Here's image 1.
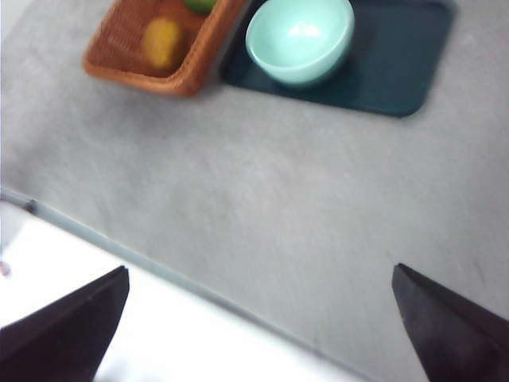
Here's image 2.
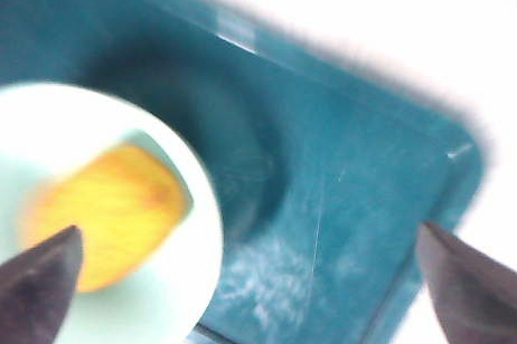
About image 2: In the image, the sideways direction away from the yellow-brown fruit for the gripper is right.
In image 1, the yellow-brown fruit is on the left.
